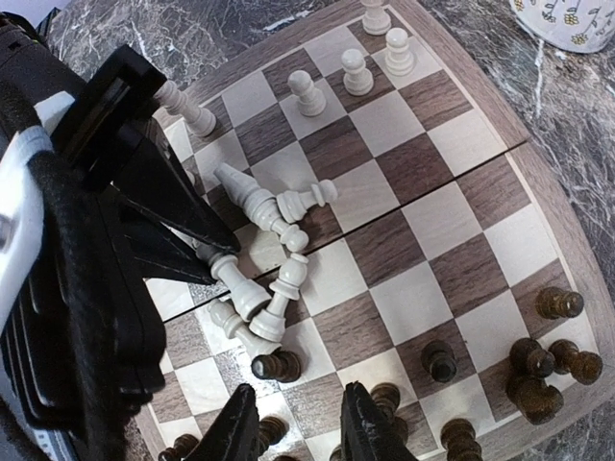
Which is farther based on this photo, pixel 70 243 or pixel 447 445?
pixel 447 445

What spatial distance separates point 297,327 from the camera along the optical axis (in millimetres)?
158

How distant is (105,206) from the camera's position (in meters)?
0.068

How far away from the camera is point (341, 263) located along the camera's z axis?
156 millimetres

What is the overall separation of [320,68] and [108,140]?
0.130 meters

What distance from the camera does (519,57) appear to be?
6.51 inches

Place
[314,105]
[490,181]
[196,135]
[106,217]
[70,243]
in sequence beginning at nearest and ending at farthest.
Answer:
[70,243] → [106,217] → [490,181] → [314,105] → [196,135]

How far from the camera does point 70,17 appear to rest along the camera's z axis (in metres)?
0.368

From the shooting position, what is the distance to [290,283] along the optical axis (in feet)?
0.494

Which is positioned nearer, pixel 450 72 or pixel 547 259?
pixel 547 259

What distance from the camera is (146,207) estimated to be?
11.2 cm

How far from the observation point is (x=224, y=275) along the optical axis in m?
0.158

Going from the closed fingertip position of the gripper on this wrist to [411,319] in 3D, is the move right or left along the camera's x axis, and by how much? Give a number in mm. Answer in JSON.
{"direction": "right", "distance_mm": 52}

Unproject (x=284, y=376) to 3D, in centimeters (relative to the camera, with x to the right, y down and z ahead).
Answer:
(-0.6, 6.6, 14.2)

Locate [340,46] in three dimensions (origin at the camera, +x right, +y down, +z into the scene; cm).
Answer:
(2.5, -11.2, 17.7)

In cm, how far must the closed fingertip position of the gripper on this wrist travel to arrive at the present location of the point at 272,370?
4.3

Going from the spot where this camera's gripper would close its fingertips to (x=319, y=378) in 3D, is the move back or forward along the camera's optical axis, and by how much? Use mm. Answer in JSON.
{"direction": "forward", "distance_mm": 57}

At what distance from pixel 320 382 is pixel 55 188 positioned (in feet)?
0.465

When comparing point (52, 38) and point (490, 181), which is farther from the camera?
point (52, 38)

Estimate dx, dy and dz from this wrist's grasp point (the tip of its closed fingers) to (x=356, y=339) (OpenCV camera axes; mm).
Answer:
(27, -1, 55)

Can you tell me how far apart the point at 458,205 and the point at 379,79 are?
8.1 centimetres

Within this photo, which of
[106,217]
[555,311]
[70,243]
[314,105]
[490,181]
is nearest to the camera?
[70,243]

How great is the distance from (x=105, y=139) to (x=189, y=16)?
0.798 ft

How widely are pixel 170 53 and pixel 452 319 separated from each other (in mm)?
302

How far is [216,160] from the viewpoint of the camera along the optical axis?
0.188 m

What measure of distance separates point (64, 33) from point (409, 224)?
559 millimetres

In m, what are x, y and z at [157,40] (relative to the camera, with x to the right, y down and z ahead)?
(-0.140, -0.189, 0.269)
